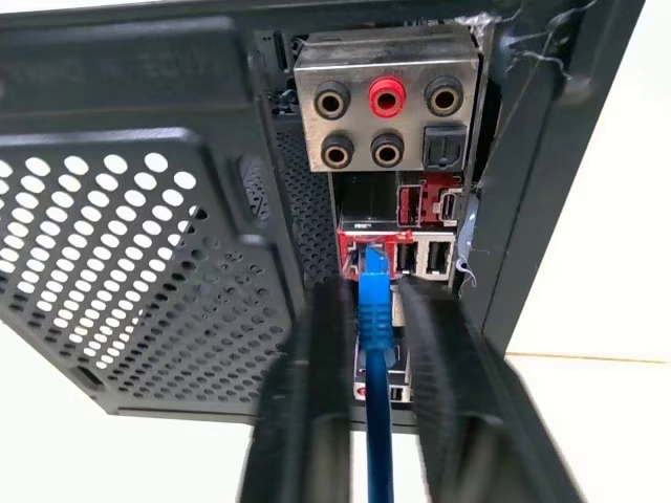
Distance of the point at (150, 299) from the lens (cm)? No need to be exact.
14cm
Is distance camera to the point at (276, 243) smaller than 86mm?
No
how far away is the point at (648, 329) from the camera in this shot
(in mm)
212mm
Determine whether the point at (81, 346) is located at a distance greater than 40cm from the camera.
No
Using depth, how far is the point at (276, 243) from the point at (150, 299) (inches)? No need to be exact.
2in
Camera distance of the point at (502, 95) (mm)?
84mm
